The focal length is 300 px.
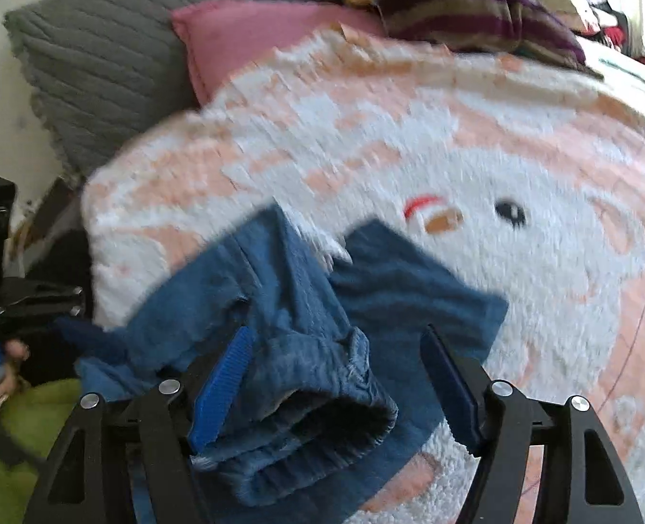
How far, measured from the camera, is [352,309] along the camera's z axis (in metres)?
0.166

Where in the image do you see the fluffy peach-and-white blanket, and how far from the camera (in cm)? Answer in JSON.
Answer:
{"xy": [526, 152], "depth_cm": 24.8}

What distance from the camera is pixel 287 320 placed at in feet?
0.467

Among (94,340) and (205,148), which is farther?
(205,148)

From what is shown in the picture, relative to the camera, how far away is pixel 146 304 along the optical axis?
166mm

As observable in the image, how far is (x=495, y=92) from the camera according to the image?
0.336m

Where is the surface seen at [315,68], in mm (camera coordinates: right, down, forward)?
(-17, -378, 491)

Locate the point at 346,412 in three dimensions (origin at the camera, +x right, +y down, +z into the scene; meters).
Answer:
(0.010, 0.065, 0.116)

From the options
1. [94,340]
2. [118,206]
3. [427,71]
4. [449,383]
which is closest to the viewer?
[449,383]

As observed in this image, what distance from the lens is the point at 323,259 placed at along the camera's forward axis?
17.7 cm

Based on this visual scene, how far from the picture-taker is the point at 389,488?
109mm

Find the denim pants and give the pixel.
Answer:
[314,334]

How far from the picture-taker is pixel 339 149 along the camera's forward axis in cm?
32.2

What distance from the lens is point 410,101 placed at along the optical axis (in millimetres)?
371

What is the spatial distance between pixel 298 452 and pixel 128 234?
318mm

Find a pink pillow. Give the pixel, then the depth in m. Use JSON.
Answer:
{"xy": [247, 41], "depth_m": 0.484}

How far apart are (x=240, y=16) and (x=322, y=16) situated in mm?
188

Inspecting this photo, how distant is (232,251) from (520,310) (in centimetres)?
18.5

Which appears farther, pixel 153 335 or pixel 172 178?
pixel 172 178

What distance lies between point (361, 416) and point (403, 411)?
26mm
